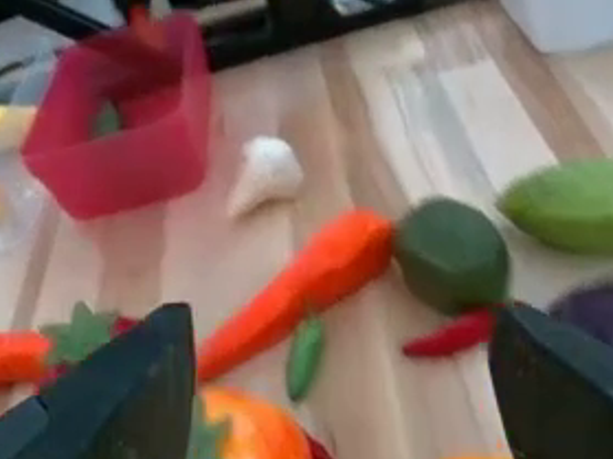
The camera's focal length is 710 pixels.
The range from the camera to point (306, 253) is 41.3 cm.
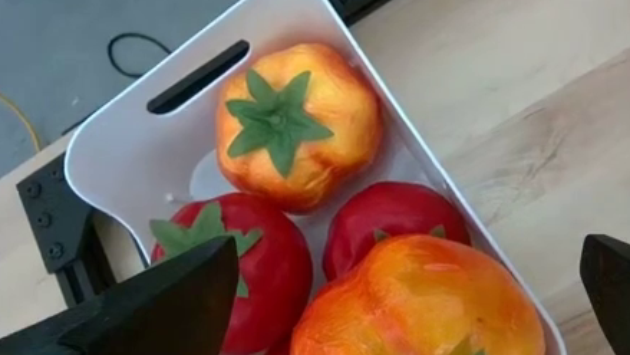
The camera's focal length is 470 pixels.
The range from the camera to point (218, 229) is 19.1 cm.
